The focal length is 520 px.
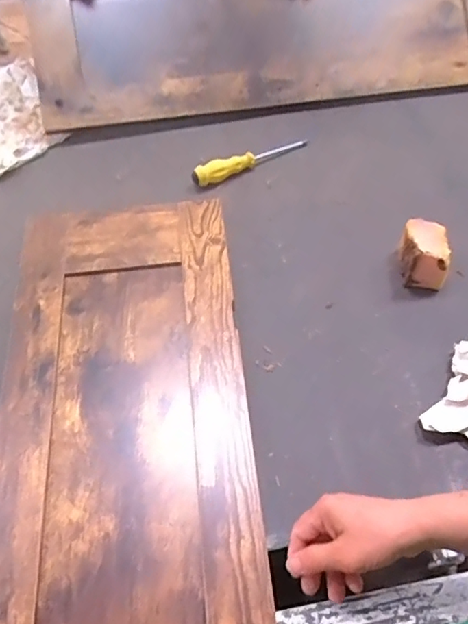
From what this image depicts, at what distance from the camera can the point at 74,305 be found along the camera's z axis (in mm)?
654

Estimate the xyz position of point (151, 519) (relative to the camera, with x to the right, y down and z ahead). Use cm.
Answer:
(-8.1, 20.3, 48.9)

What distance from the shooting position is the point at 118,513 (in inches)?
19.46

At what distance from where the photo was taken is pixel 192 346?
605 mm

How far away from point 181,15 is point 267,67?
0.160 metres

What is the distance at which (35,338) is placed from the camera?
0.619 m

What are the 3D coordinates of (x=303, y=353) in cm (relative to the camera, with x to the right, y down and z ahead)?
(8.3, 5.1, 61.1)

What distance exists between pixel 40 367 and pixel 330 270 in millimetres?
380

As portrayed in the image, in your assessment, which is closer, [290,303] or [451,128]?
[290,303]

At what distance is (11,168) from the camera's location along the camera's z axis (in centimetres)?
81.6

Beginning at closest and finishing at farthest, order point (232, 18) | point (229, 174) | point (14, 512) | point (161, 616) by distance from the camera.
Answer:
point (161, 616), point (14, 512), point (229, 174), point (232, 18)

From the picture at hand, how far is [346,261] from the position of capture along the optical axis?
699mm

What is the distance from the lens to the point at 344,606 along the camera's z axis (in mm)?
452

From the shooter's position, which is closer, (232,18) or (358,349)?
(358,349)

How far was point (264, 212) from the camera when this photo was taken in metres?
0.758

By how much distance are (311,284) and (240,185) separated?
20.5 centimetres

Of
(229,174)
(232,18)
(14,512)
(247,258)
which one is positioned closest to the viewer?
(14,512)

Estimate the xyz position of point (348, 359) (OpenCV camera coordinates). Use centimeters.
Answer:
(13.4, 5.8, 60.6)

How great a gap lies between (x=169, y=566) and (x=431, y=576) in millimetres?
252

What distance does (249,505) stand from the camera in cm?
48.9

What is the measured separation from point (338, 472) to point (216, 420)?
13.8 centimetres

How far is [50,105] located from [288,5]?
0.426 meters
